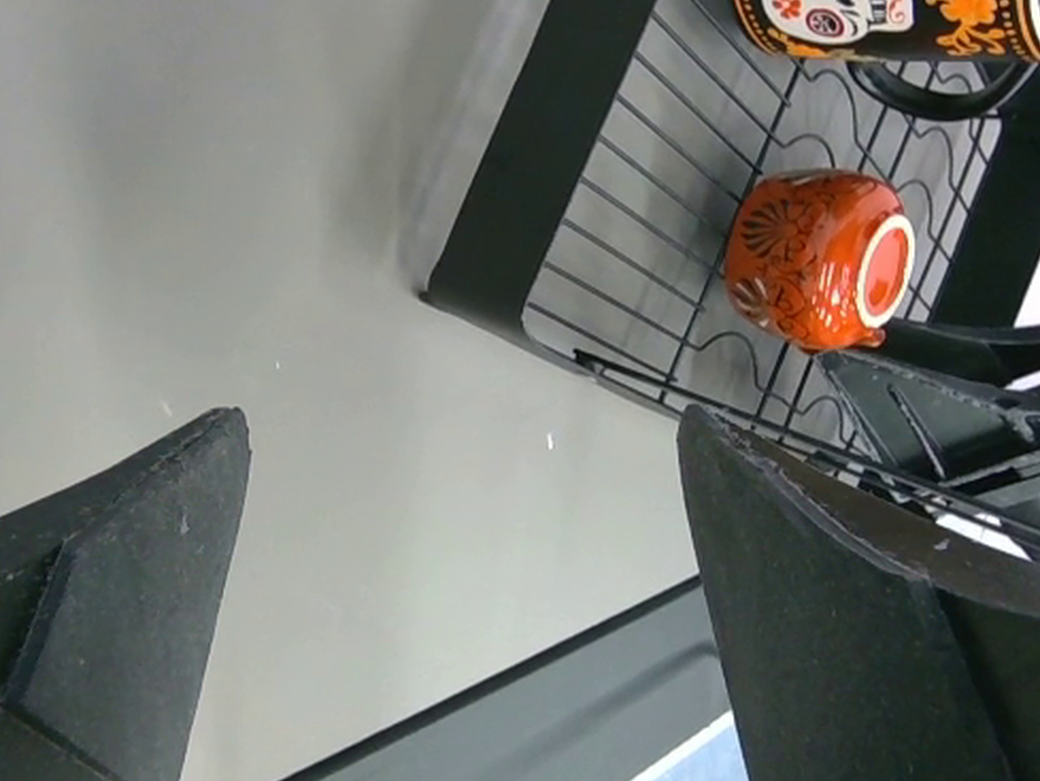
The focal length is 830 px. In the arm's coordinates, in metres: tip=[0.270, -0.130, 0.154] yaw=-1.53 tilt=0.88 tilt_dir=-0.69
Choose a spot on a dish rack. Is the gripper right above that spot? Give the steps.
Dish rack: at (575, 86)
Going straight down, the gripper lands at: (180, 293)
Gap right in the picture ≈ 0.116 m
Gap up in the picture ≈ 0.060 m
Picture right, in the arm's axes = (cos(yaw), sin(yaw)) = (cos(-1.53), sin(-1.53)) = (0.041, -0.999)
Picture up, in the arm's axes = (-sin(yaw), cos(yaw)) = (0.999, 0.041)
Move = gap right × picture right + gap up × picture up = 0.116 × (0.041, -0.999) + 0.060 × (0.999, 0.041) = (0.065, -0.113) m
Goal = tip + move = (0.270, -0.130) + (0.065, -0.113) = (0.335, -0.243) m
Distance to move = √(0.065² + (-0.113)²) = 0.130 m
Lined up (within 0.02 m)? 0.130 ≥ 0.02, so no
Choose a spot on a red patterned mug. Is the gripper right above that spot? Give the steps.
Red patterned mug: at (802, 258)
Going straight down, the gripper lands at: (180, 293)
Gap right in the picture ≈ 0.243 m
Gap up in the picture ≈ -0.009 m (measured in the arm's xy plane; from this camera angle, the point appears above the landing spot)
Picture right, in the arm's axes = (cos(yaw), sin(yaw)) = (cos(-1.53), sin(-1.53)) = (0.041, -0.999)
Picture up, in the arm's axes = (-sin(yaw), cos(yaw)) = (0.999, 0.041)
Move = gap right × picture right + gap up × picture up = 0.243 × (0.041, -0.999) + (-0.009) × (0.999, 0.041) = (0.001, -0.243) m
Goal = tip + move = (0.270, -0.130) + (0.001, -0.243) = (0.271, -0.373) m
Distance to move = √(0.001² + (-0.243)²) = 0.243 m
Lined up (within 0.02 m)? 0.243 ≥ 0.02, so no
